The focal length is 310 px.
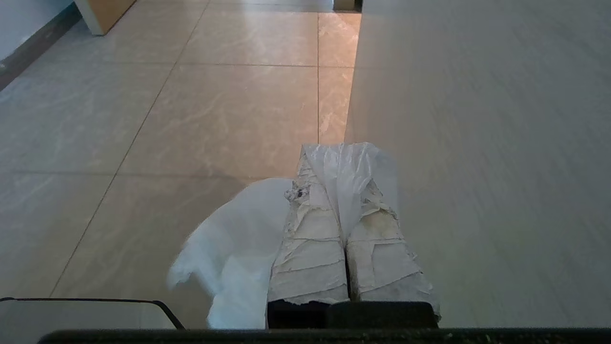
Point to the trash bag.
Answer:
(233, 253)

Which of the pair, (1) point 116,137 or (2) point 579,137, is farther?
(1) point 116,137

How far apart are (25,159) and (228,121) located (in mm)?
642

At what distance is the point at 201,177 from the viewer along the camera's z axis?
940mm

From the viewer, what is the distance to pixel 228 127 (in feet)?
3.559

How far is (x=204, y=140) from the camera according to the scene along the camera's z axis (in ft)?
3.414

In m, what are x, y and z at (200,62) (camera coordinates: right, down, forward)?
(-0.458, -0.483, 1.346)

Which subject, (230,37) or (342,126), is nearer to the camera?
(342,126)

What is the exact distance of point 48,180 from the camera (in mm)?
920

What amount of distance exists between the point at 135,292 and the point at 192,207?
9.82 inches

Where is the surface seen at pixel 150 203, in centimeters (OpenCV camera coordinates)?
(-44.1, 8.6, 87.5)

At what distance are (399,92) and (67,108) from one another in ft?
4.203

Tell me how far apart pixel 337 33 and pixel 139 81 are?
93.7 cm

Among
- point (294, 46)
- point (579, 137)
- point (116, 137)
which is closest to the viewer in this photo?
point (579, 137)

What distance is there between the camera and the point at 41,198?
0.880m

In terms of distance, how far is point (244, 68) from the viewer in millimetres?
1318

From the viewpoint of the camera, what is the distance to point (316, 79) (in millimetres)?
1279

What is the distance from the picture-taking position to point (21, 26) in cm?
129.0
